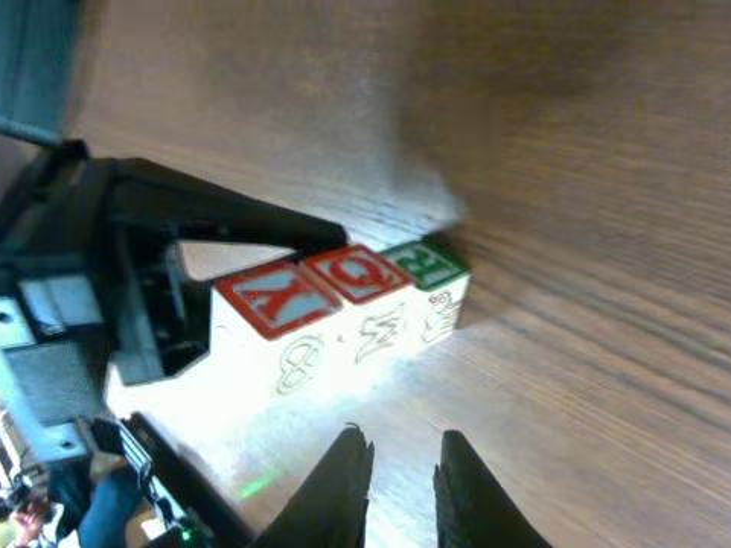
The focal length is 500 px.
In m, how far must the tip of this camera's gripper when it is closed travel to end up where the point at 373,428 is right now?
0.182

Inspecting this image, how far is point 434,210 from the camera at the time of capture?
7.85 inches

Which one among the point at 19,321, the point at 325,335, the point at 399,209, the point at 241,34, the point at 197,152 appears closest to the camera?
the point at 19,321

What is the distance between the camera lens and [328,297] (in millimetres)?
158

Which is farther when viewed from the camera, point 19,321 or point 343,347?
point 343,347

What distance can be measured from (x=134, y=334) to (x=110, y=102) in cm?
32.1

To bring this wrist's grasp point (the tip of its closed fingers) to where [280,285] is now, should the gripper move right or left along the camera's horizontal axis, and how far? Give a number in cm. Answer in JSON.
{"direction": "left", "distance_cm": 3.3}

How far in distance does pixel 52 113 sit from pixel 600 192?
0.494 ft

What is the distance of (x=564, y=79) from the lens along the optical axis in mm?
149

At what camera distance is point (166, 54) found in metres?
0.322

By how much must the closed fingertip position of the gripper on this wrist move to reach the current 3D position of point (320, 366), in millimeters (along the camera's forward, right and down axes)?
(65, -20, -5)

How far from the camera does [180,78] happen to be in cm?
31.8

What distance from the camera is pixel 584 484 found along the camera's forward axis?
0.598ft

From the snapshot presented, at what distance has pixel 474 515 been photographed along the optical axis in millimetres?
61

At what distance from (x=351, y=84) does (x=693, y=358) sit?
0.167m

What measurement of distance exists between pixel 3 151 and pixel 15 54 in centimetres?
5.0

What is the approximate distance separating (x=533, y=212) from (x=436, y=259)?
43 millimetres

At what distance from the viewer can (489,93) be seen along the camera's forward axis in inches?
6.63

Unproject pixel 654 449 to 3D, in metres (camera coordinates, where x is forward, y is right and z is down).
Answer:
(0.159, 0.097, 0.059)

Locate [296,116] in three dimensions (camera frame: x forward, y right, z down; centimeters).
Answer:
(24.7, -3.4, -7.8)

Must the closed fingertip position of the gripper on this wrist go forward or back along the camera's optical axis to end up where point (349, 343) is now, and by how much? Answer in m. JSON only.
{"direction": "forward", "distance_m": 0.069}

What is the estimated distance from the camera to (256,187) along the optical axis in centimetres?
28.8

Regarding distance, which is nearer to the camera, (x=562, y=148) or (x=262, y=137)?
(x=562, y=148)

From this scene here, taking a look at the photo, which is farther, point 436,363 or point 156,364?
point 436,363

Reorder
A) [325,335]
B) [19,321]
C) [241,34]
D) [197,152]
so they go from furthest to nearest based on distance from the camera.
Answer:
[197,152]
[241,34]
[325,335]
[19,321]

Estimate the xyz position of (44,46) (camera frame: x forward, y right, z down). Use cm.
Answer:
(11.5, -7.2, -5.1)

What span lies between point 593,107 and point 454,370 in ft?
0.395
